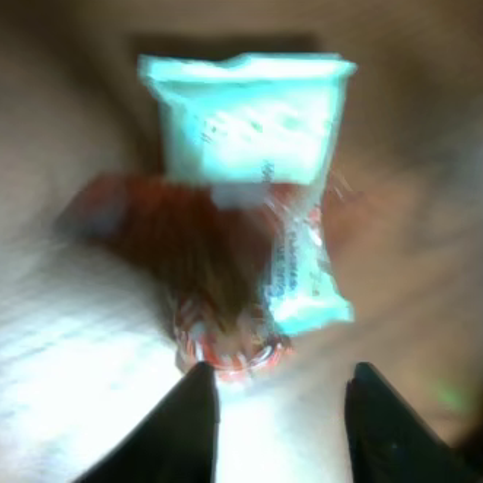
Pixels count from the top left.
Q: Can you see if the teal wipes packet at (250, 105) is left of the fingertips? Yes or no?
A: yes
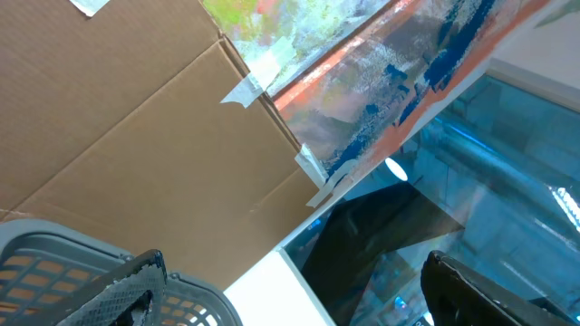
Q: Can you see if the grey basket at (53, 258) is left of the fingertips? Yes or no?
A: yes
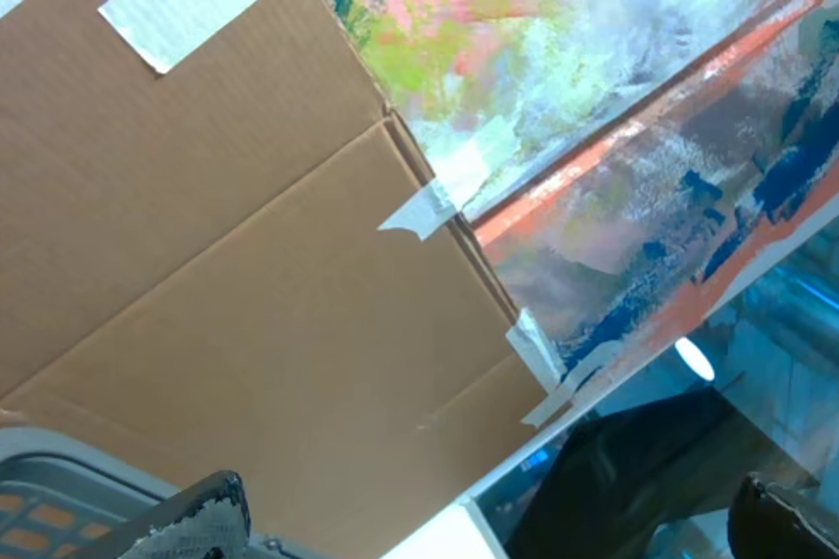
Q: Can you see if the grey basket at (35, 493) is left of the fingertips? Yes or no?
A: yes
